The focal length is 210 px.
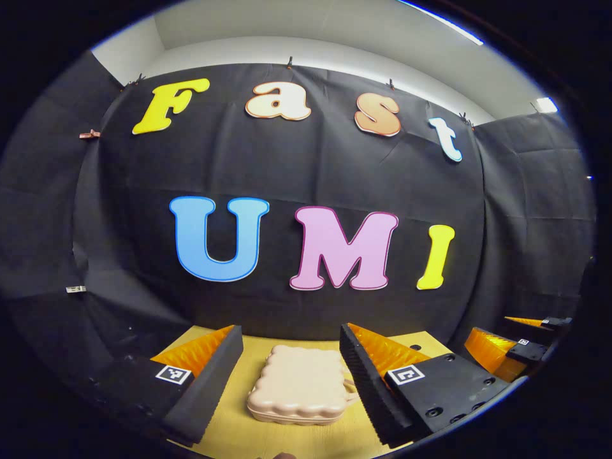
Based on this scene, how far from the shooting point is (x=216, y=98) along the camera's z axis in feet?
1.75

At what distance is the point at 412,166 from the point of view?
2.158 ft

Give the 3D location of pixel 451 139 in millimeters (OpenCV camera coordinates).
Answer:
(643, -446, 641)

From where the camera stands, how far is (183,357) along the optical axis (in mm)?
79

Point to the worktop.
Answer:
(232, 433)

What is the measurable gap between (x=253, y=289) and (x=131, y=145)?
2.597 feet

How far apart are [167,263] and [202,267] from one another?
0.481 feet

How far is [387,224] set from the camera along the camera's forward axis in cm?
66.6

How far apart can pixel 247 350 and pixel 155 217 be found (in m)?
0.65

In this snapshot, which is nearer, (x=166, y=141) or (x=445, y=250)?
(x=166, y=141)

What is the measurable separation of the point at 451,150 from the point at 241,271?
0.99 m

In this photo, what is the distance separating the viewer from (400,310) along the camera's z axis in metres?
0.71

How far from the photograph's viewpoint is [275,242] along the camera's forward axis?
0.64 metres

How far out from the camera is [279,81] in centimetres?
56.3

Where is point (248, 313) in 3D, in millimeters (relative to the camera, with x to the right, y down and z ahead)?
(-209, 355, 673)

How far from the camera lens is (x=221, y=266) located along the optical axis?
0.61m
